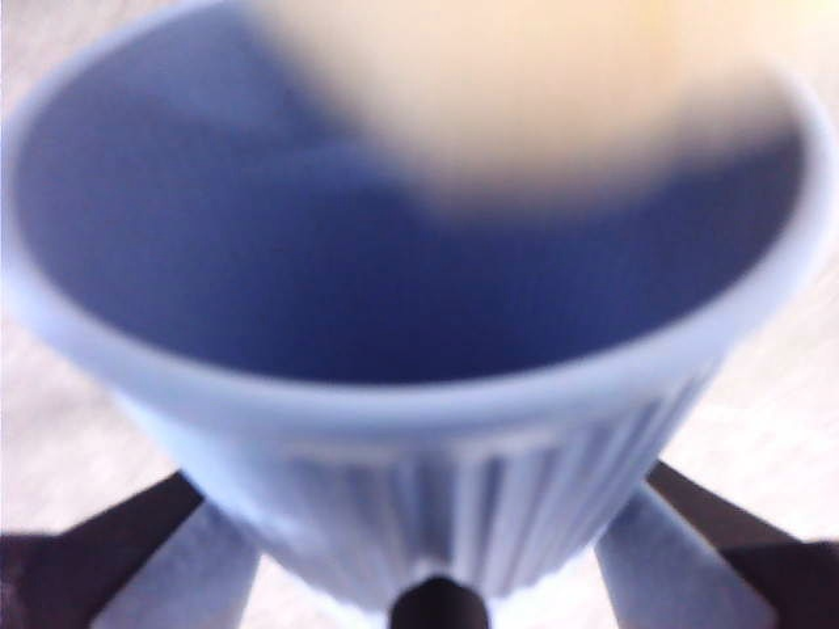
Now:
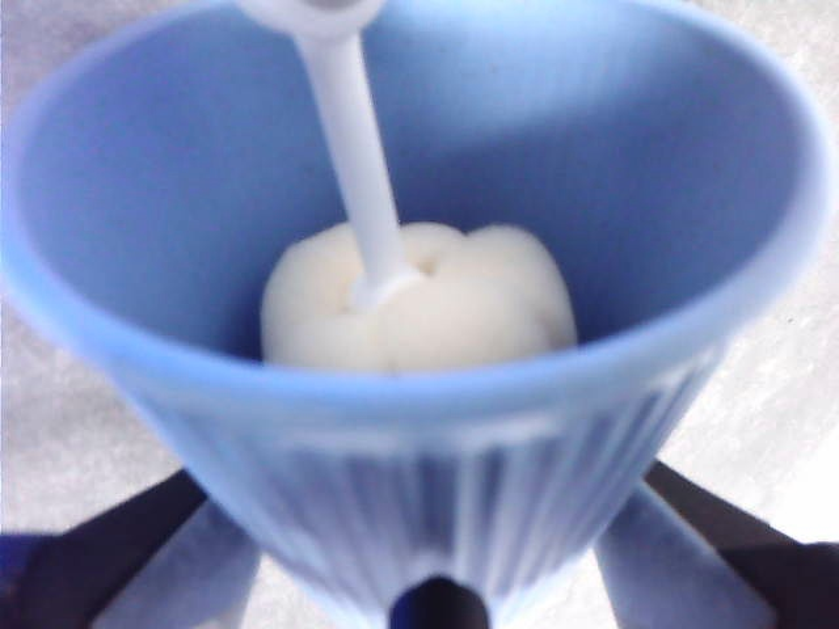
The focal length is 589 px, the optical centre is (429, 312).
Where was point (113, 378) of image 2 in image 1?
moved
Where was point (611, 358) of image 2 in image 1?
moved
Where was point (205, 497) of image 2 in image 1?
on the gripper
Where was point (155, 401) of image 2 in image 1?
moved
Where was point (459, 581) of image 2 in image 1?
on the gripper
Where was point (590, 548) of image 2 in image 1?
on the gripper
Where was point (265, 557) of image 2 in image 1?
on the gripper
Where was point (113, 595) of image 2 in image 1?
on the gripper
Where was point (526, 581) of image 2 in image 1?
on the gripper
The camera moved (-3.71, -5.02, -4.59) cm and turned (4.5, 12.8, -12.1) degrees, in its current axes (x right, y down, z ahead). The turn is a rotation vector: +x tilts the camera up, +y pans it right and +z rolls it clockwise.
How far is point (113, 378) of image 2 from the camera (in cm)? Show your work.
Same point in image 1: it moved, so can't triangulate
Depth by eye: about 6.0 cm
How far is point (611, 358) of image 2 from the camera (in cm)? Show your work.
Same point in image 1: it moved, so can't triangulate
Depth by eye: about 6.1 cm
